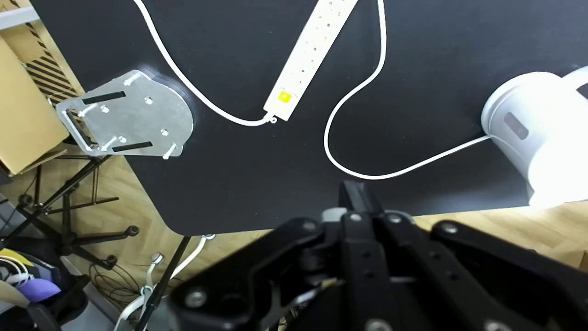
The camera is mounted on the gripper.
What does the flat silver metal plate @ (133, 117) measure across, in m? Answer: 0.167 m.
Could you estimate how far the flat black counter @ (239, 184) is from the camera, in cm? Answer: 77.5 cm.
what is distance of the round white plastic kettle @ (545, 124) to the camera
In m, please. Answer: 0.458 m.
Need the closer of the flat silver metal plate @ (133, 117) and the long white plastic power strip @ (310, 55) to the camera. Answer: The long white plastic power strip.
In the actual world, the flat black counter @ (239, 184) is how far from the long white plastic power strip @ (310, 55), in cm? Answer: 34.7 cm.
